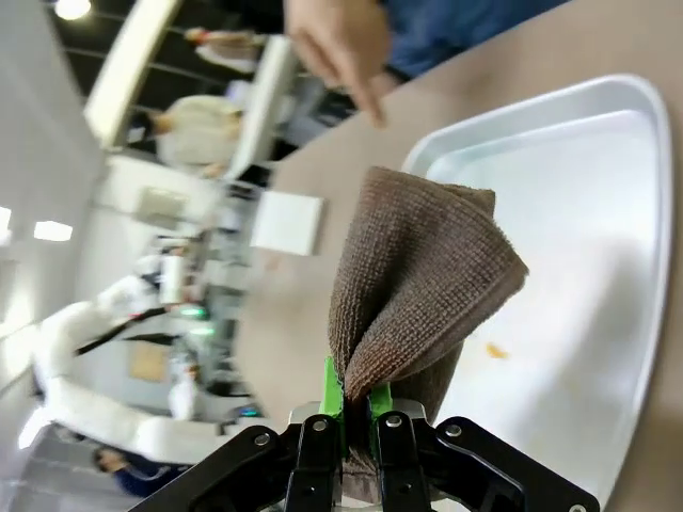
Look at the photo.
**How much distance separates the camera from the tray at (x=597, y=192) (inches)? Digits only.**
9.2

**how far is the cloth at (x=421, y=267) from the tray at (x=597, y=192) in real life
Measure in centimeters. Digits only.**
20.8

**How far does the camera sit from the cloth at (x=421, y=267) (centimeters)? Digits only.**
11.0

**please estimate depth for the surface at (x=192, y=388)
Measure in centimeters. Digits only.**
230.6

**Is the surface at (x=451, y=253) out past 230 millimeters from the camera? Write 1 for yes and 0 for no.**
0

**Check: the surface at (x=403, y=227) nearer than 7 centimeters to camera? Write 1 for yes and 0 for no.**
0

